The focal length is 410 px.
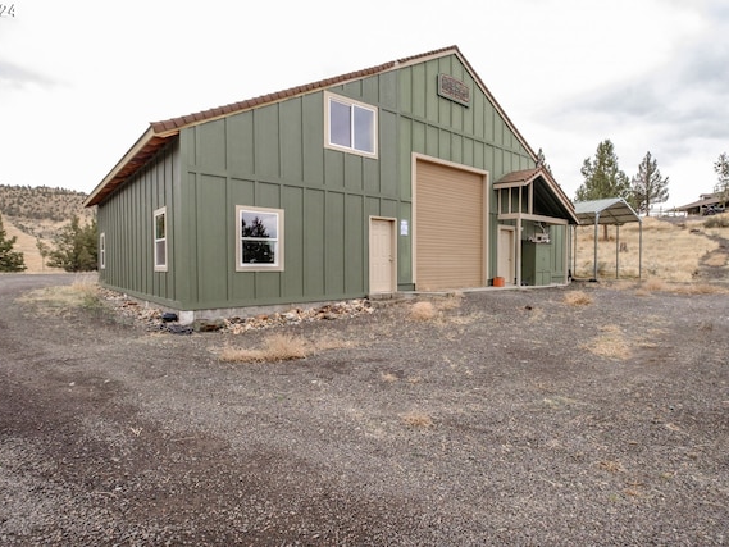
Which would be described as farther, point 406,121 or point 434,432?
point 406,121

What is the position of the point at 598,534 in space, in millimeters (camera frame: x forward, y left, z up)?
(2079, -1189, -1324)

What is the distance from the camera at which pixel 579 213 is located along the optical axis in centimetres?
1777

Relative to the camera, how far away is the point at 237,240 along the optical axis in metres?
8.78

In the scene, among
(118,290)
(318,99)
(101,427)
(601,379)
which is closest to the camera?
(101,427)

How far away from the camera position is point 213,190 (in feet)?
27.8

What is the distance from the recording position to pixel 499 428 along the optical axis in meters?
3.48

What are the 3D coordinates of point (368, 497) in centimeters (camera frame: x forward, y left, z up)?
(242, -2, -131)

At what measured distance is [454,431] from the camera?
3.43 m

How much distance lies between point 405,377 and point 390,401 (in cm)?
91

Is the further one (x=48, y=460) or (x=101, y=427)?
(x=101, y=427)

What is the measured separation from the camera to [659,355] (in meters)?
5.91

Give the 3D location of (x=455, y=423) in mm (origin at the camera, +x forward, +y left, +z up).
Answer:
(3604, -798, -1309)

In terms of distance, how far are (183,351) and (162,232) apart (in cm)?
443

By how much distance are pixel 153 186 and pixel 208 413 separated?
26.4 ft

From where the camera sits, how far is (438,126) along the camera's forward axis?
13.1 metres

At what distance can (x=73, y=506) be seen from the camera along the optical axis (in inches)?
91.8

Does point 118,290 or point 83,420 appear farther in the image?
point 118,290

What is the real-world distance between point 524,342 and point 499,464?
4.36m

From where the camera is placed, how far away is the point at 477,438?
3.28 meters

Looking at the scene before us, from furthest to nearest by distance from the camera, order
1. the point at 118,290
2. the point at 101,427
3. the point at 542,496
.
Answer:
1. the point at 118,290
2. the point at 101,427
3. the point at 542,496

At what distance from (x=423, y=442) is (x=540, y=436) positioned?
0.97 meters

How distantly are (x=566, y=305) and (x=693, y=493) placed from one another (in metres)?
8.72
